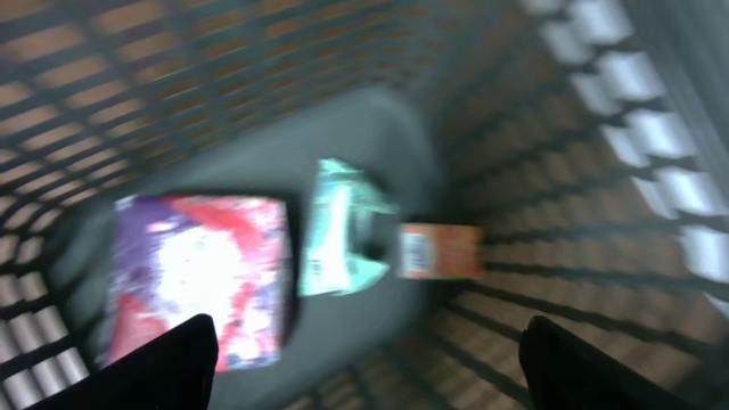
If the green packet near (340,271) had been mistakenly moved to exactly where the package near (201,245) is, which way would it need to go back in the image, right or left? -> right
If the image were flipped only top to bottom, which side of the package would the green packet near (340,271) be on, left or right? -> right
